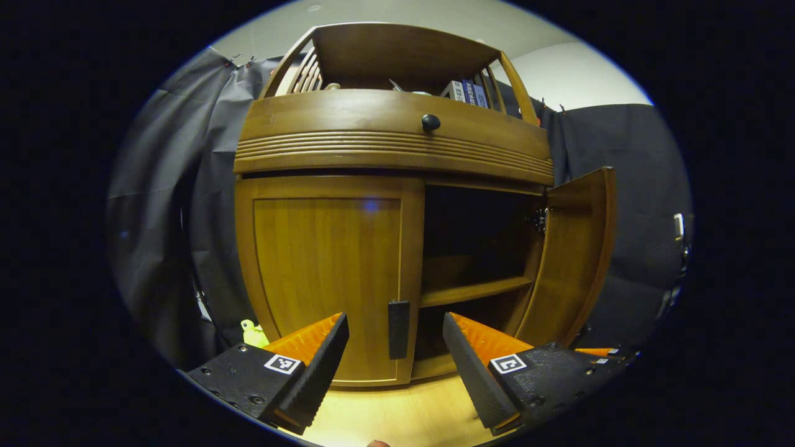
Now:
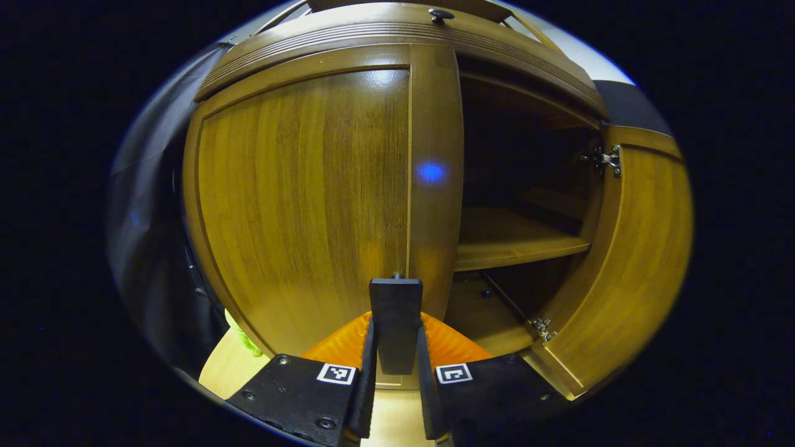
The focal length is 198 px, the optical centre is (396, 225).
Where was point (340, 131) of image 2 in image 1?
[374, 238]
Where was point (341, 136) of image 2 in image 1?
[374, 241]
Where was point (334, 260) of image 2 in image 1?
[367, 293]
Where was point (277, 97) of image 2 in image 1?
[339, 215]
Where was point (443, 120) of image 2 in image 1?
[418, 234]
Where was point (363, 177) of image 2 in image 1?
[383, 258]
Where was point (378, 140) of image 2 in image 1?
[390, 243]
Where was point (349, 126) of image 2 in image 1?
[378, 237]
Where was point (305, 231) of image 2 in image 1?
[354, 280]
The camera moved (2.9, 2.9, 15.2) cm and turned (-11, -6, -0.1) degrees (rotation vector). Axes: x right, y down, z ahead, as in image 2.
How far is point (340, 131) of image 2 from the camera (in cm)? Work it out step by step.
In image 1: (374, 238)
Lens distortion: too large to triangulate
Depth by eye ≈ 9.3 cm
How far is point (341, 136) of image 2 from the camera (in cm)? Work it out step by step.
In image 1: (374, 241)
Lens distortion: too large to triangulate
Depth by eye ≈ 9.4 cm
